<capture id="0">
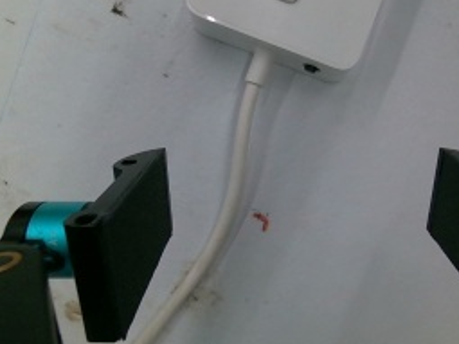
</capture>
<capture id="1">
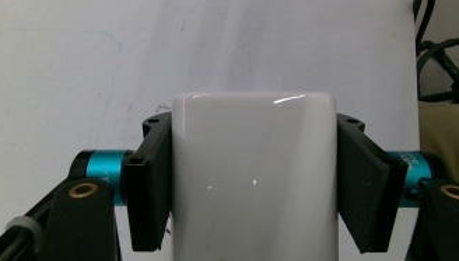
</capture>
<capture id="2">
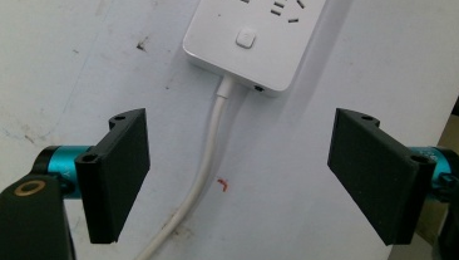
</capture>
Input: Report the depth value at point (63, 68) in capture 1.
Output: Estimated at 32.9 centimetres.
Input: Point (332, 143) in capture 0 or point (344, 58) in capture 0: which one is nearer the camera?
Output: Closer: point (344, 58) in capture 0
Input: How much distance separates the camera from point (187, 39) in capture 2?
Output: I'd say 19.9 centimetres.
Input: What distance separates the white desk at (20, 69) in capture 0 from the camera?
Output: Roughly 21.9 centimetres.
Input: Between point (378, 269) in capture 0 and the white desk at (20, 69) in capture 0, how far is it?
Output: ~22.2 centimetres
